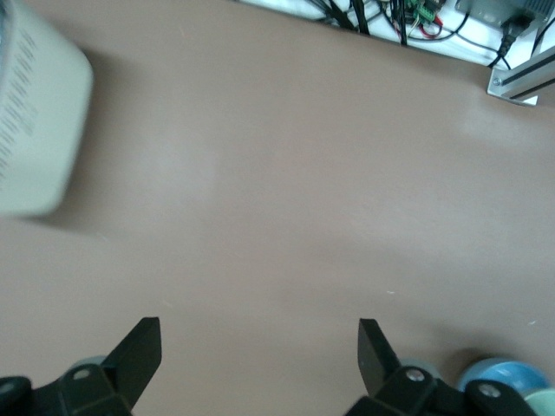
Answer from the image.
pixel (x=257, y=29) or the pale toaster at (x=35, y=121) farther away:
Pixel (x=257, y=29)
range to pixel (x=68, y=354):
19.6 inches
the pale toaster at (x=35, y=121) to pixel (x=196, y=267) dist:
10.7 inches
